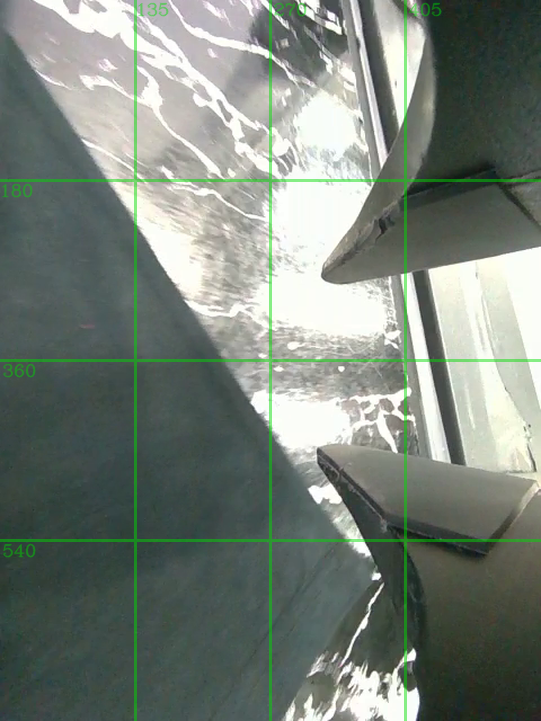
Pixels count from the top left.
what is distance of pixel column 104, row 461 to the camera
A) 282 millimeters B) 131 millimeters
B
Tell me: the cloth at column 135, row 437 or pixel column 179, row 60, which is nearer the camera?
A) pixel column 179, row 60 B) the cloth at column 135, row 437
B
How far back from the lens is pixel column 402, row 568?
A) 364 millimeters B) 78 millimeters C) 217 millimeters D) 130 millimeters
B
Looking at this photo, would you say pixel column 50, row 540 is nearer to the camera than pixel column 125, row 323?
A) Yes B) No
A
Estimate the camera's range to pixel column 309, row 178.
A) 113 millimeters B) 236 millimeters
B
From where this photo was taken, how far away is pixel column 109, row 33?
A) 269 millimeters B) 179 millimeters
B
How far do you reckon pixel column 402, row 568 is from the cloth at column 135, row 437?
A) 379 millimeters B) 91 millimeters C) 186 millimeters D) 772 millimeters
B
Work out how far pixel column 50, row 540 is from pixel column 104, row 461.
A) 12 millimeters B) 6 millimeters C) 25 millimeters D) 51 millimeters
C
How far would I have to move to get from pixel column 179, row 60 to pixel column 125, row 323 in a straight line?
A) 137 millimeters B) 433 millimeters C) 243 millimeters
A
